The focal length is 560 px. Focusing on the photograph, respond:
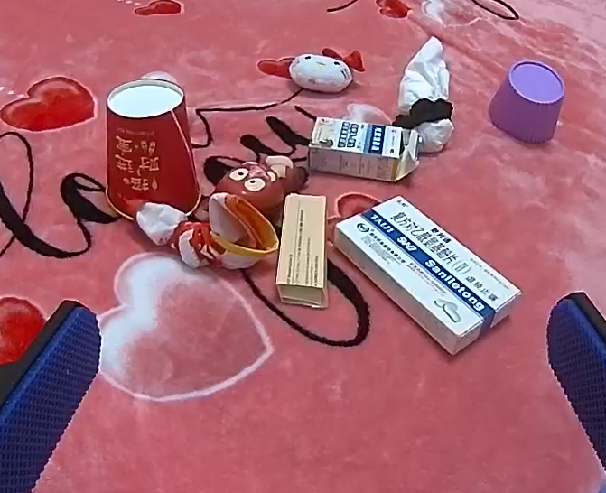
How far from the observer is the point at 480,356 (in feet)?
1.013

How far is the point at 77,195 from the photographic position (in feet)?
1.250

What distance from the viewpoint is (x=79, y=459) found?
0.252m

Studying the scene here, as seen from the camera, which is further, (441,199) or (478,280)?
(441,199)

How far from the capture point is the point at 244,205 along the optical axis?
317 mm

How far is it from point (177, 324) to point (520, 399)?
200 mm

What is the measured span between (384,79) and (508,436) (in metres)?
0.362

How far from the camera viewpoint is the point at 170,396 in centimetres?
28.0

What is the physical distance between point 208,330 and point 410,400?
0.118m

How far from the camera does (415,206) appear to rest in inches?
15.64

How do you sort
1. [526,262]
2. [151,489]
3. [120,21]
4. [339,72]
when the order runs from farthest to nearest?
[120,21] > [339,72] > [526,262] > [151,489]

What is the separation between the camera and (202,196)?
0.394m

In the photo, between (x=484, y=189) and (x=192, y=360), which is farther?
(x=484, y=189)

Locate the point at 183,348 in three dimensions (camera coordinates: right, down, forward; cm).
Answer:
(-6.5, 5.8, 30.0)

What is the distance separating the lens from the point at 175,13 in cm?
61.0

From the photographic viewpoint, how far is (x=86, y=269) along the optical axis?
334 mm

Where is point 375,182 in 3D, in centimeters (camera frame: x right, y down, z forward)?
(5.4, -4.8, 41.5)

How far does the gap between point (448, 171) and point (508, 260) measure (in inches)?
3.71

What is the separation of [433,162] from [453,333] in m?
0.180

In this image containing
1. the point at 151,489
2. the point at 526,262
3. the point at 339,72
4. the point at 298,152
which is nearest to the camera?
the point at 151,489

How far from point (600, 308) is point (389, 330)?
0.548 feet

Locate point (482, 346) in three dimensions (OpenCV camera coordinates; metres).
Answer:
(0.105, 0.061, 0.314)

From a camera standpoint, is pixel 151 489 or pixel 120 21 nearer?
pixel 151 489
